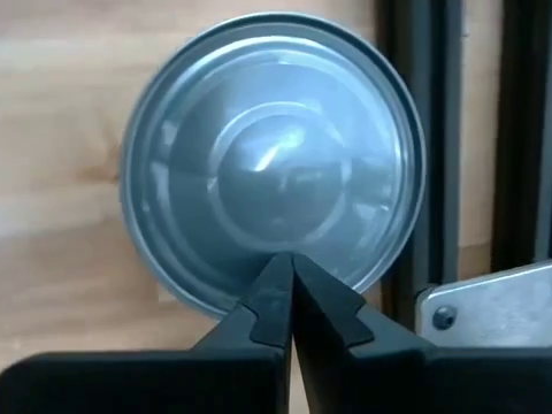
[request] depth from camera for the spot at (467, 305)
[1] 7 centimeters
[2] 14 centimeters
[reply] [2]
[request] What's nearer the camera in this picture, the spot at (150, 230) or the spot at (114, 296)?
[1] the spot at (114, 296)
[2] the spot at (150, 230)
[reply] [2]
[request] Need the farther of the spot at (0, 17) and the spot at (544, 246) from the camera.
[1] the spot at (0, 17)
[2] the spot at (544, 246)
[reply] [2]
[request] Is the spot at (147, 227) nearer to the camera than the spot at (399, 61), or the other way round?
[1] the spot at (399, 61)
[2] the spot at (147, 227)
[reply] [2]
